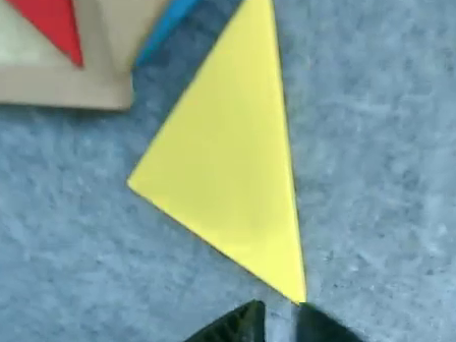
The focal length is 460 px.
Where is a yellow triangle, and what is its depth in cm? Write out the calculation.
Position in the image: (233, 179)
Opposite edges: (142, 159), (287, 142)
Size in pixels = √((287 − 142)² + (159 − 142)²) = 146 px
True size ≈ 4.4 cm
Distance from the camera = focal length × true size / size in pixels = 460 × 4.4 / 146 = 13.9 cm
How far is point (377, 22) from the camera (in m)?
0.12
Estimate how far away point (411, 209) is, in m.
0.15
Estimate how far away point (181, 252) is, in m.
0.16
